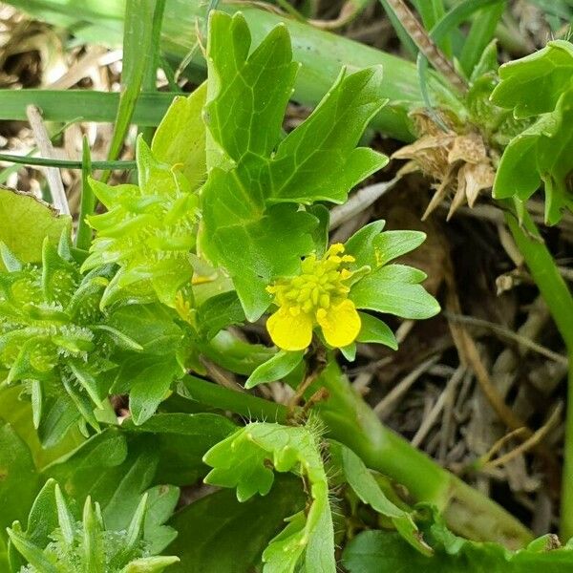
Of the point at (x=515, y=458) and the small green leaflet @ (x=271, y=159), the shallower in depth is the small green leaflet @ (x=271, y=159).
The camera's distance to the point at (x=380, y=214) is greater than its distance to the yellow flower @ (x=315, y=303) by 54 millimetres.
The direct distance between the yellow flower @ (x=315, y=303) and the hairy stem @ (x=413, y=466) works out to 30 millimetres.
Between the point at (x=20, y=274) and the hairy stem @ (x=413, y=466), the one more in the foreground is the point at (x=20, y=274).
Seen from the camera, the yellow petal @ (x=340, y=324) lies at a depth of 134 millimetres.
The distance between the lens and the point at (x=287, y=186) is 136 millimetres.
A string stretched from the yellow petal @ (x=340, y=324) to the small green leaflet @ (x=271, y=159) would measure 18 millimetres.
